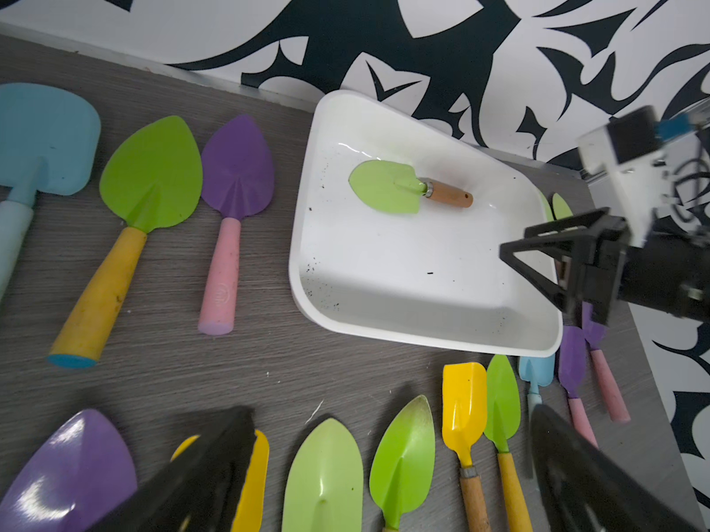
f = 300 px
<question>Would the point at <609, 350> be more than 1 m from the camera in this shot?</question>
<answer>No</answer>
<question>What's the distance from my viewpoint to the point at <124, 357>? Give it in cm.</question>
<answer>25.3 cm</answer>
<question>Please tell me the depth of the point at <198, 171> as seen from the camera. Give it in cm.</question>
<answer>30.5 cm</answer>
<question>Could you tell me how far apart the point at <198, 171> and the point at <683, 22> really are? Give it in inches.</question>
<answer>25.3 in</answer>
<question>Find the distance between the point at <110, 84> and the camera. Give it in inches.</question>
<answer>11.9 in</answer>
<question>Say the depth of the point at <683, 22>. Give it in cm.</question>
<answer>35.1 cm</answer>
